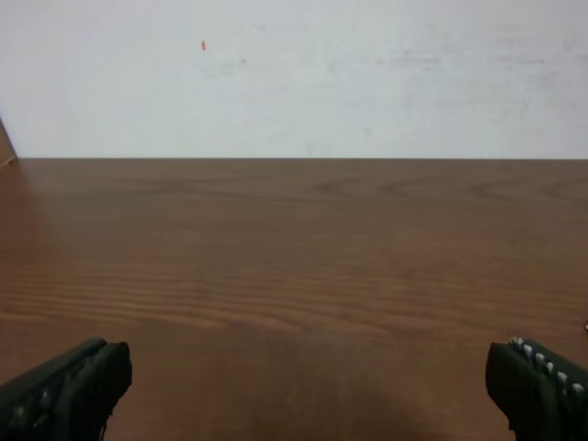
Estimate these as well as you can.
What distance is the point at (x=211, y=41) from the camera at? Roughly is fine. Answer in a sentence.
The depth of the point at (x=211, y=41) is 55 centimeters.
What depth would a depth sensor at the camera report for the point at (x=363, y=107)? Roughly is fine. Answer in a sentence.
The point at (x=363, y=107) sits 57 centimeters from the camera.
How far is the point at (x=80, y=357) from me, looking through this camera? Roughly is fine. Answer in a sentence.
The point at (x=80, y=357) appears at a camera distance of 8 centimeters.
